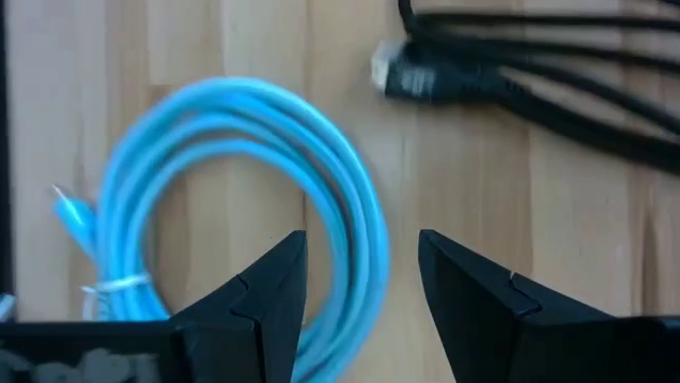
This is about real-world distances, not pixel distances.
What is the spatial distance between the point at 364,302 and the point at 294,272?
0.073 m

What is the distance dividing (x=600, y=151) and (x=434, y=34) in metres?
0.076

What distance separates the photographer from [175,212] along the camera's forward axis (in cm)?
17.4

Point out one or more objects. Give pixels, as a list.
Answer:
- blue coiled cable [265,202]

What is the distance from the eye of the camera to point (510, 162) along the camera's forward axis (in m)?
0.136

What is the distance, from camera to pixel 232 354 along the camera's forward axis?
0.049 meters

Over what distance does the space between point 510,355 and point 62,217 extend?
0.220m

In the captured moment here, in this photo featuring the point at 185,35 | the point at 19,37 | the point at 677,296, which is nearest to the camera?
the point at 677,296

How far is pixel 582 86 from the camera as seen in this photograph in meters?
0.124

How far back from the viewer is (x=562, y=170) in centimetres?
13.1

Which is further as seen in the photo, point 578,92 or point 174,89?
point 174,89

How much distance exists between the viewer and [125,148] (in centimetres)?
17.4

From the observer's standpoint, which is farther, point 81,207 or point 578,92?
point 81,207

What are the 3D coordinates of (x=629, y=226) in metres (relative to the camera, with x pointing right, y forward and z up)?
(0.106, 0.127, -0.013)

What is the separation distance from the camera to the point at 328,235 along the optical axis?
0.148 m

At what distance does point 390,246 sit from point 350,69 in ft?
0.257

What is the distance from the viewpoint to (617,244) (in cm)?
12.7

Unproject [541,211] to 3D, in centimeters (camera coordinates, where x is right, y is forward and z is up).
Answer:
(7.8, 13.4, -0.8)
